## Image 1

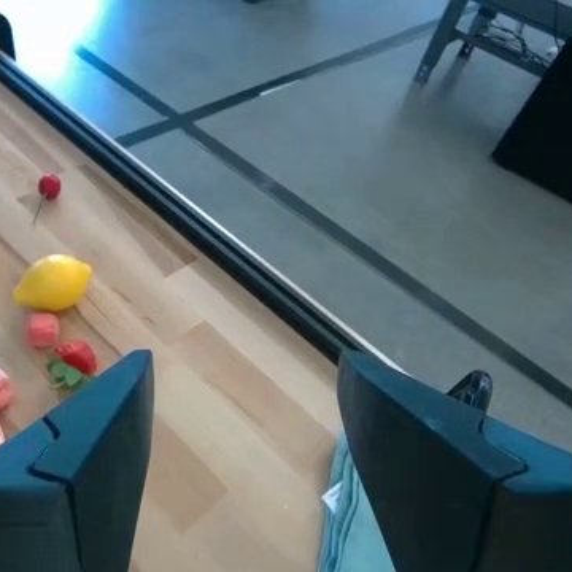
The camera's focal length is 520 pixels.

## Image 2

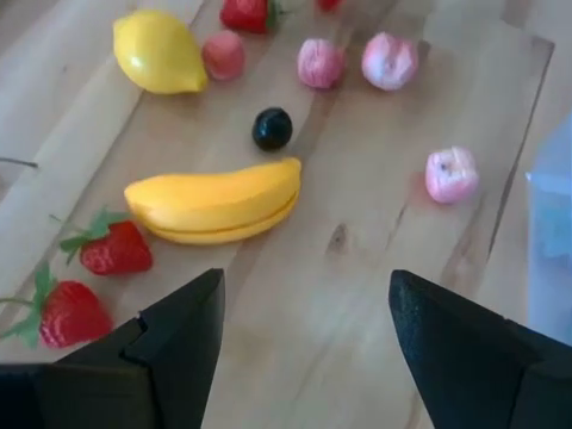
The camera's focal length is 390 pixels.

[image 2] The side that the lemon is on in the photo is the left.
